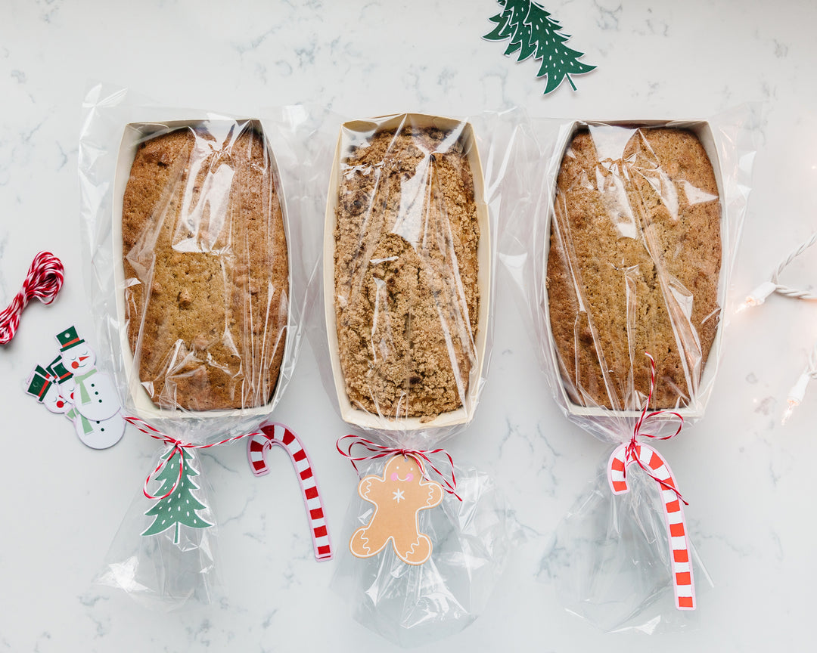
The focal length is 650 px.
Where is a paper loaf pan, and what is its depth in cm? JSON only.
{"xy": [483, 280], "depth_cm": 41.9}
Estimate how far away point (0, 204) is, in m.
0.470
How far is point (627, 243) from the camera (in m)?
0.413
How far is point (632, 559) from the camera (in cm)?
44.6
